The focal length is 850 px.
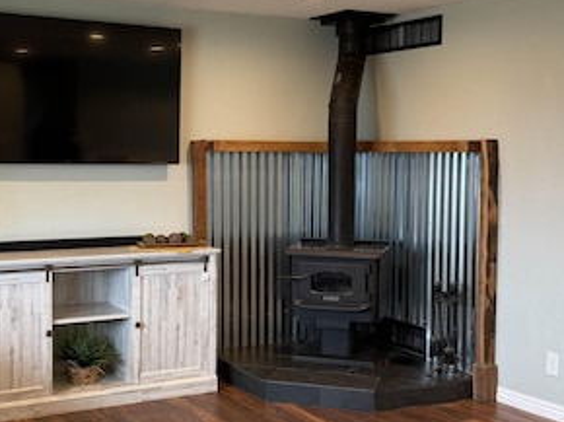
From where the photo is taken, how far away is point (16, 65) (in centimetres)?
489

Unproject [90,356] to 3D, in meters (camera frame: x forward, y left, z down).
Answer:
(4.98, 1.14, 0.86)

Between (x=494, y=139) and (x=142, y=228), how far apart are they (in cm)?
225

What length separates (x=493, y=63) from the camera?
17.2 ft

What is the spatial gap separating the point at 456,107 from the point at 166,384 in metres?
2.50

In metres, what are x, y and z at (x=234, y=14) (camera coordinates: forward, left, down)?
(5.76, 0.33, -1.32)

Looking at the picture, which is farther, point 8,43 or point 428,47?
point 428,47

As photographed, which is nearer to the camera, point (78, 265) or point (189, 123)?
point (78, 265)

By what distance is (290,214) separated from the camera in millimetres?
6071

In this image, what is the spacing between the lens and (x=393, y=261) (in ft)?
19.6

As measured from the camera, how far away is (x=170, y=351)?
16.8ft

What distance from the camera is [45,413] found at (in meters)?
4.67

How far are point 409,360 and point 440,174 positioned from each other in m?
1.21

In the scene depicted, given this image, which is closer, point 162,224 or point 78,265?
point 78,265

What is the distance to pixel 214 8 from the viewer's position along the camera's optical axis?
555 centimetres

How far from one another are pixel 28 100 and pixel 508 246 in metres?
2.96

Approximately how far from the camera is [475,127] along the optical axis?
212 inches

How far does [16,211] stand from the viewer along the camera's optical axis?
5029 mm

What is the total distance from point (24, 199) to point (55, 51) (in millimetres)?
904

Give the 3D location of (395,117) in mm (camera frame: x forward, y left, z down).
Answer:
(6056, -785, -650)

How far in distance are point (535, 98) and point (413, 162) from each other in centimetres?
102
